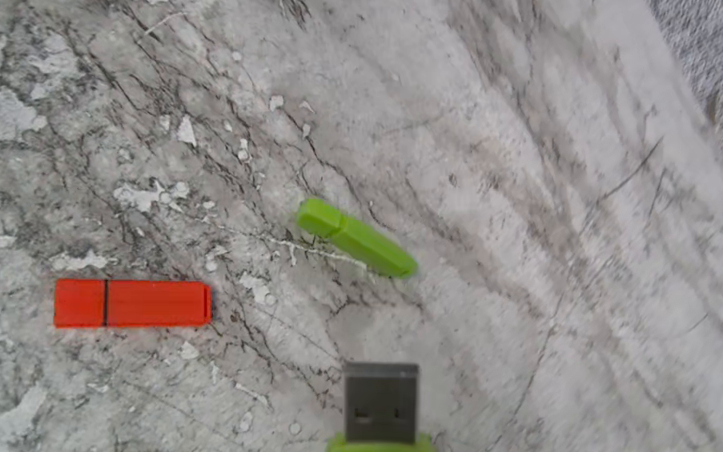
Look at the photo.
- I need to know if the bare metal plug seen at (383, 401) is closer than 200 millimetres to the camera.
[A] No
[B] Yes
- [B] Yes
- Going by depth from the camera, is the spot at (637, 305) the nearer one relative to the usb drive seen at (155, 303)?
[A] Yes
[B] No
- [B] No
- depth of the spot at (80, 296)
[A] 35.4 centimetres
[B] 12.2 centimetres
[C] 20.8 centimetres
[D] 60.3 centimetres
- [C] 20.8 centimetres
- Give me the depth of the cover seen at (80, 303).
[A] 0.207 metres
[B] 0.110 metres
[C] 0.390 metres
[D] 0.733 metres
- [A] 0.207 metres
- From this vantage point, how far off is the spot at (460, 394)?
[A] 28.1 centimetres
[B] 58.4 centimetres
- [A] 28.1 centimetres
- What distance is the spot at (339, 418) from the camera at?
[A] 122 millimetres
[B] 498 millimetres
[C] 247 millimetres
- [C] 247 millimetres
